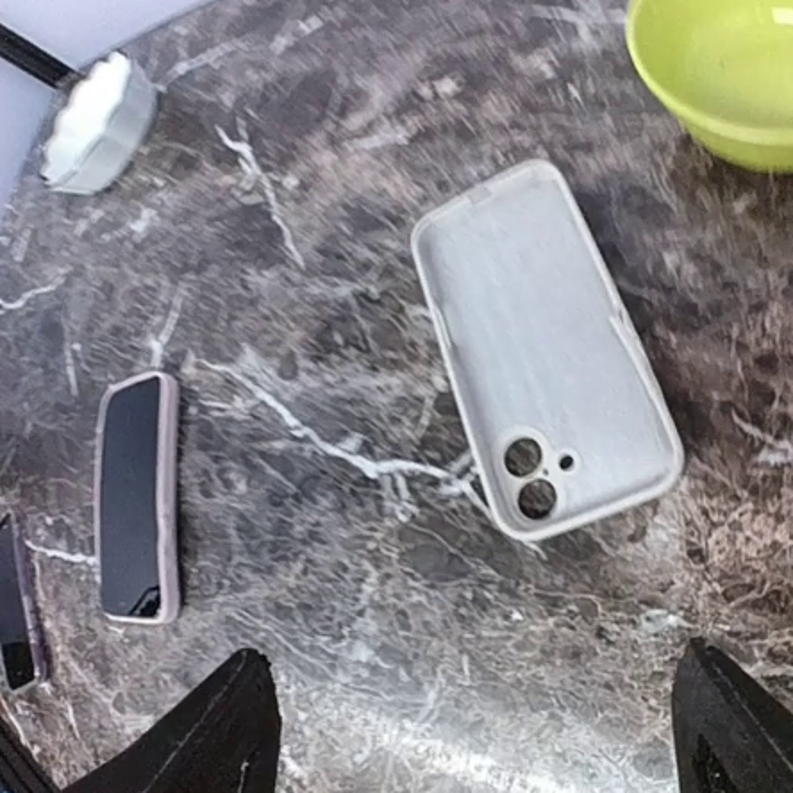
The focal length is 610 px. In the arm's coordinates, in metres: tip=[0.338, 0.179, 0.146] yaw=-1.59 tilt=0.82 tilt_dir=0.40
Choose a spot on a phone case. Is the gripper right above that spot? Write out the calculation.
Phone case: at (568, 427)
Where the gripper would land: (624, 609)
Gap right in the image ≈ -0.018 m
Gap up in the image ≈ 0.070 m
Image right, in the arm's axes = (cos(yaw), sin(yaw)) = (cos(-1.59), sin(-1.59)) = (-0.019, -1.000)
Image up, in the arm's axes = (-sin(yaw), cos(yaw)) = (1.000, -0.019)
Move = gap right * image right + gap up * image up = -0.018 * (-0.019, -1.000) + 0.070 * (1.000, -0.019) = (0.070, 0.017) m
Target = tip + move = (0.338, 0.179) + (0.070, 0.017) = (0.408, 0.196) m
Distance to move = sqrt(0.070^2 + 0.017^2) = 0.072 m
Lined up (within 0.02 m)? 0.072 >= 0.02, so no
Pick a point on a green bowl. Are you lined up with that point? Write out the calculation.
Green bowl: at (779, 50)
Where the gripper would land: (624, 609)
Gap right in the image ≈ 0.095 m
Gap up in the image ≈ 0.218 m
Image right, in the arm's axes = (cos(yaw), sin(yaw)) = (cos(-1.59), sin(-1.59)) = (-0.019, -1.000)
Image up, in the arm's axes = (-sin(yaw), cos(yaw)) = (1.000, -0.019)
Move = gap right * image right + gap up * image up = 0.095 * (-0.019, -1.000) + 0.218 * (1.000, -0.019) = (0.216, -0.099) m
Target = tip + move = (0.338, 0.179) + (0.216, -0.099) = (0.554, 0.080) m
Distance to move = sqrt(0.216^2 + (-0.099)^2) = 0.238 m
Lined up (within 0.02 m)? 0.238 >= 0.02, so no
